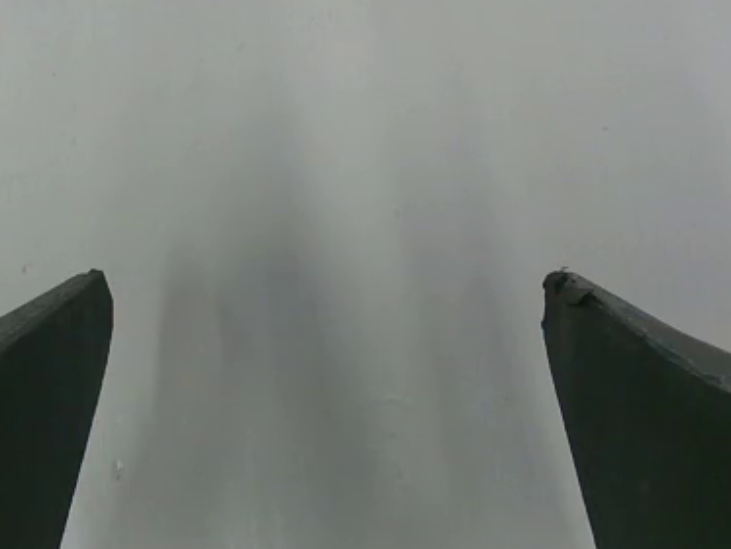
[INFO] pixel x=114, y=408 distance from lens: 0.173 m
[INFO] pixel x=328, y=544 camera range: 0.174 m
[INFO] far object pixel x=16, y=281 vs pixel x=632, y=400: Pixel x=16, y=281
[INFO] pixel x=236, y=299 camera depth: 0.183 m
